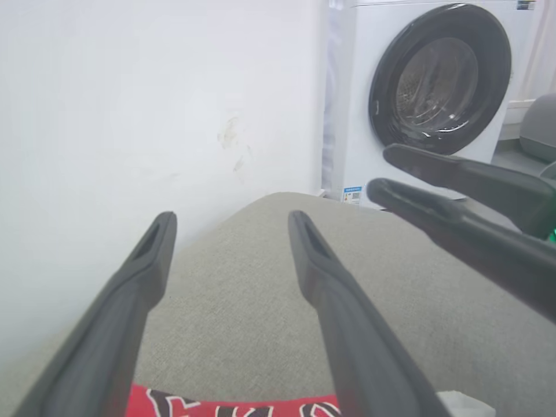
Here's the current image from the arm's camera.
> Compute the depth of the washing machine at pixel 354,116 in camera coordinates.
0.906 metres.
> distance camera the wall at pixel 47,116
0.361 metres.
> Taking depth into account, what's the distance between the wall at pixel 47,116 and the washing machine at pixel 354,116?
0.804 metres.
